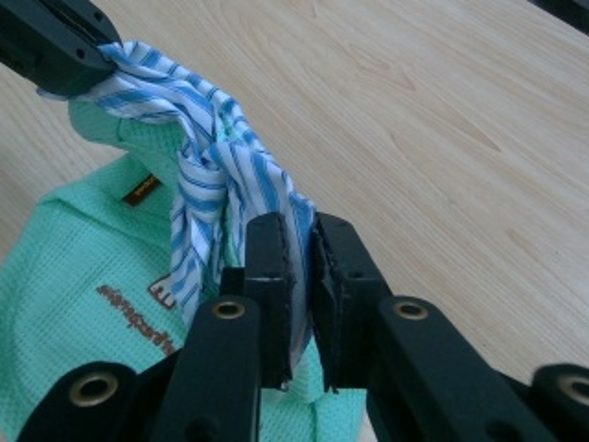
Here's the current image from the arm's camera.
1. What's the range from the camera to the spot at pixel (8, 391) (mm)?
Its depth is about 154 millimetres.
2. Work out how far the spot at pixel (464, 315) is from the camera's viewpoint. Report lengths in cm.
Maybe 21.1 centimetres.
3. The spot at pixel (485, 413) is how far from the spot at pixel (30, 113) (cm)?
Looks like 26.6 centimetres.
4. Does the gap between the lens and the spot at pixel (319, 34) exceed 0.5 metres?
No
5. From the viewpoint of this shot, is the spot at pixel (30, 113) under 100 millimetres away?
No
